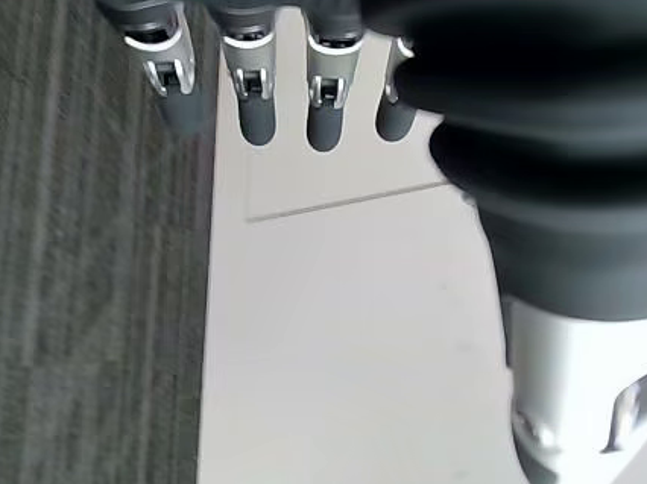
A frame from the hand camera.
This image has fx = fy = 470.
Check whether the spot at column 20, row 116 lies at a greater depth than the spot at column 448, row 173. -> yes
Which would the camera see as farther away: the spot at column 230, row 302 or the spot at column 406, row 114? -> spot at column 230, row 302
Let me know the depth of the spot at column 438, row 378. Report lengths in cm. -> 48.7
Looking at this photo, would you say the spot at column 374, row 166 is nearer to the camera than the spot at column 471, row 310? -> no
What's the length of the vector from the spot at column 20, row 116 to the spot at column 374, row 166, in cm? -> 44.8
